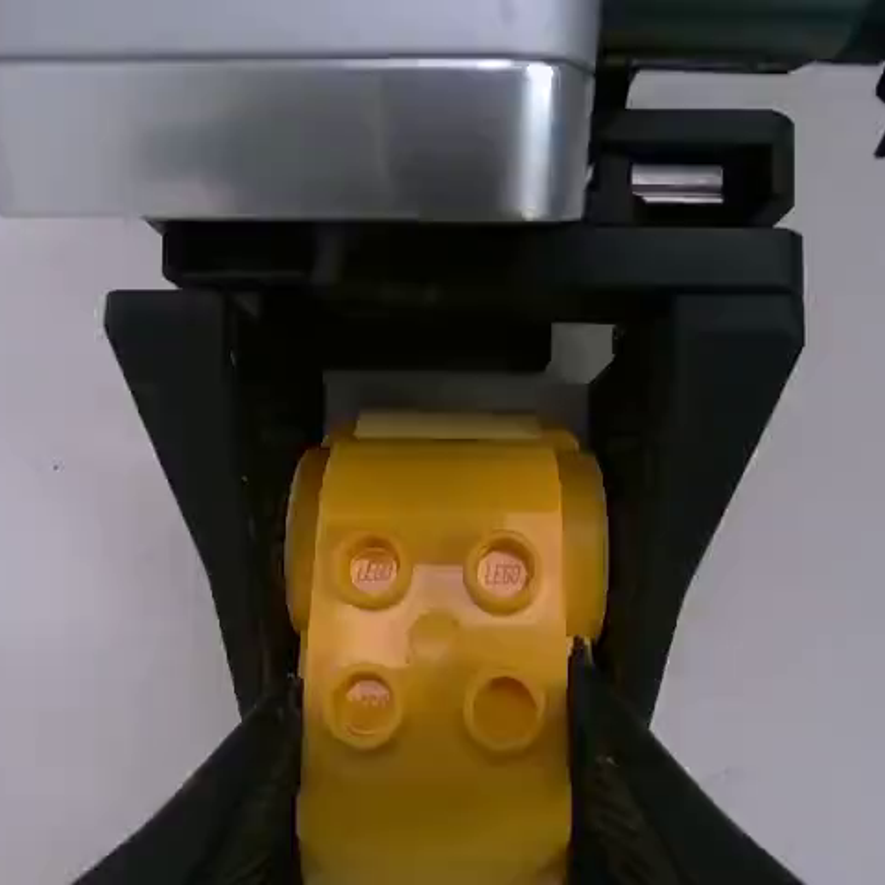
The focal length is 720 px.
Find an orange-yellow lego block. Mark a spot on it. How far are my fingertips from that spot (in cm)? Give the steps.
Where the fingertips would meet: pixel (438, 711), depth ≈ 9.5 cm
Orange-yellow lego block: pixel (448, 535), depth ≈ 9.1 cm
Forward = object depth - fingertip depth = 9.1 - 9.5 = -0.4 cm
Right of the fingertips ≈ 0.1 cm
Down from the fingertips ≈ -2.4 cm
Straight-line distance = sqrt(forward^2 + right^2 + down^2) = sqrt((-0.4)^2 + 0.1^2 + (-2.4)^2) = 2.4 cm
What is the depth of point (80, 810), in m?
0.133
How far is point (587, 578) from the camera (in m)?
0.101
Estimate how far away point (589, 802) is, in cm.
7.6
